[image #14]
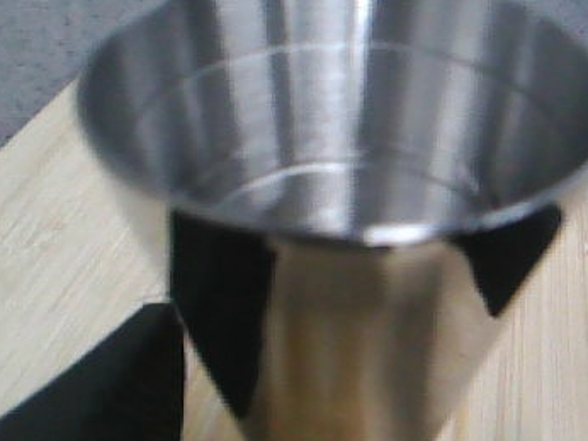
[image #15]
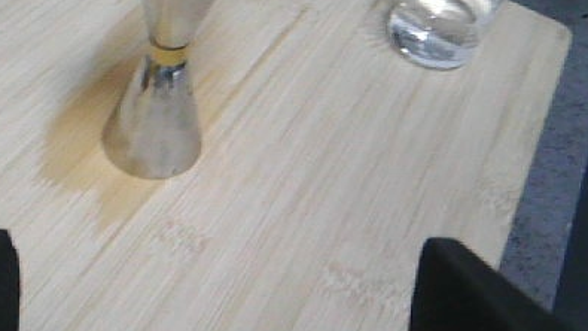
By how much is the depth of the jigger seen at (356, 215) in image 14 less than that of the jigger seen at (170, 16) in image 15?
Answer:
136 mm
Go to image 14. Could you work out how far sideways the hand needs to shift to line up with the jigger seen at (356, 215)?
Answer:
left: 7 mm
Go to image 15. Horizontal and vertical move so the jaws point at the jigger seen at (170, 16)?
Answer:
left: 15 mm and up: 6 mm
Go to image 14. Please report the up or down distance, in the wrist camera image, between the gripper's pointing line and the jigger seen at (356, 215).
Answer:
up: 25 mm
